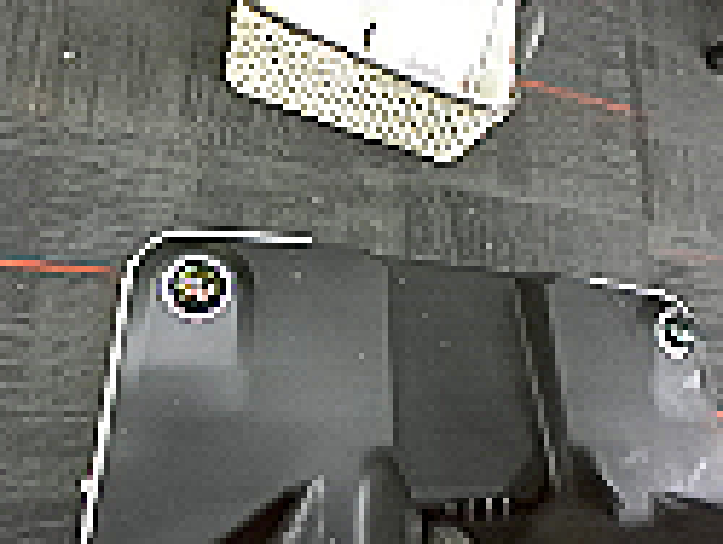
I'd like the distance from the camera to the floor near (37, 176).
About 26.1 in.
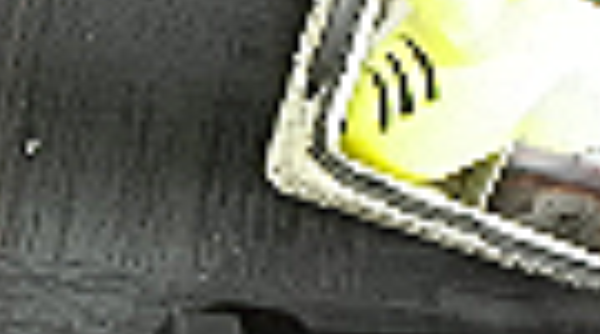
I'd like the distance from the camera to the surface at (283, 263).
About 22.0 in.
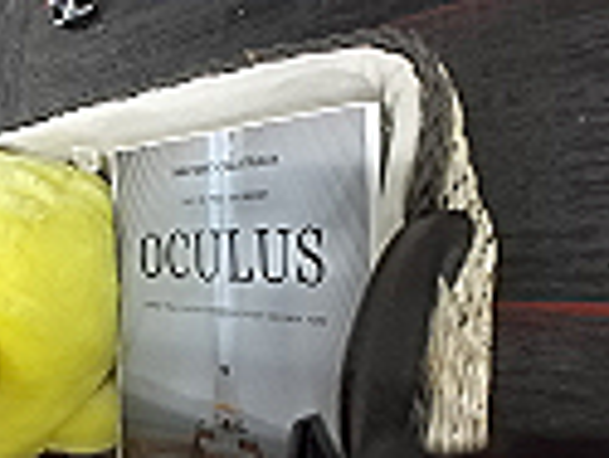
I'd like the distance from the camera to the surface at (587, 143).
About 16.3 in.
